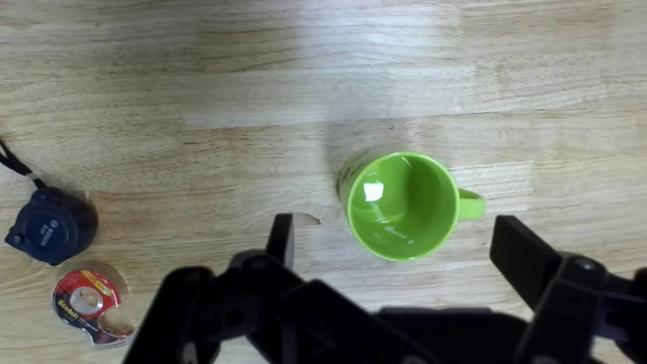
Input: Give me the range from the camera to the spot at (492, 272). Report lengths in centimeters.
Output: 39.4 cm
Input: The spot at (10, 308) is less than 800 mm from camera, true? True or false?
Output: true
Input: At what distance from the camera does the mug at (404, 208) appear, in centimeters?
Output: 36.4 cm
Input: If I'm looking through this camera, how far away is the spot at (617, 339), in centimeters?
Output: 11.6 cm
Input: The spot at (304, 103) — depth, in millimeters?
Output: 355 mm
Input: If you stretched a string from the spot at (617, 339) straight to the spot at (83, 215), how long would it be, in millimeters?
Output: 390 mm
